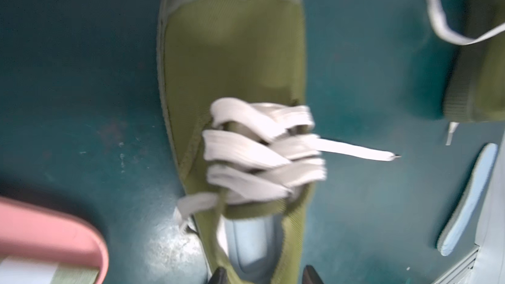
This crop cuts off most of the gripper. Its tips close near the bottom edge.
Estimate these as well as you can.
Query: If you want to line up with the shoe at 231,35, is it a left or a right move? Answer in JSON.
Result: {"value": "left"}
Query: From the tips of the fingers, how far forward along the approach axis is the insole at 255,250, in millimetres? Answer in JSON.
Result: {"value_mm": 70}
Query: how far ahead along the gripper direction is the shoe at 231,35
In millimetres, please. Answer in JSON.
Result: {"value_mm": 62}
